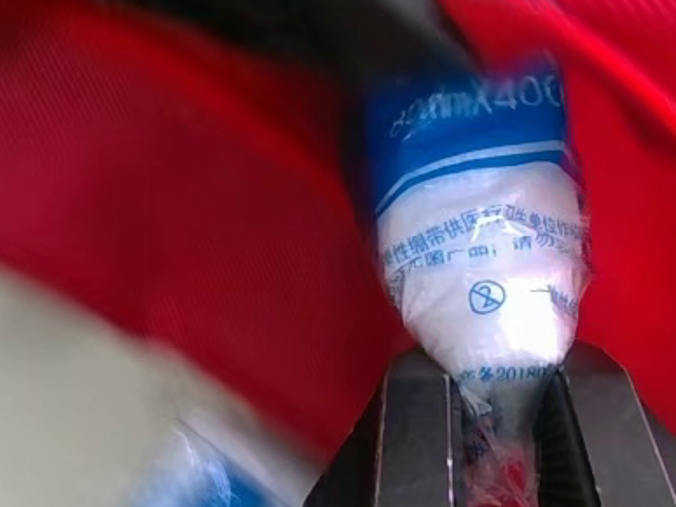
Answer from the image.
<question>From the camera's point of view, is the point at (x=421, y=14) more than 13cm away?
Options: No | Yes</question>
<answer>No</answer>
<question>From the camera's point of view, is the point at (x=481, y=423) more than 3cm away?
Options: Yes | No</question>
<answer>Yes</answer>
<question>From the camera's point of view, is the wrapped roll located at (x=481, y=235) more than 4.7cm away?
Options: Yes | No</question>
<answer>Yes</answer>
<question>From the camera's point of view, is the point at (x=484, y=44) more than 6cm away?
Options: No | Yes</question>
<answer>Yes</answer>
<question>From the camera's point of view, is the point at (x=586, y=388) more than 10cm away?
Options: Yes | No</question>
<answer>No</answer>
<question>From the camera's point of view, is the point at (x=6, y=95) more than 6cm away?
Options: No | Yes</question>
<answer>Yes</answer>
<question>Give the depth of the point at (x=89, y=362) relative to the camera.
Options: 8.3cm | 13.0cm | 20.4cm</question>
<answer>13.0cm</answer>
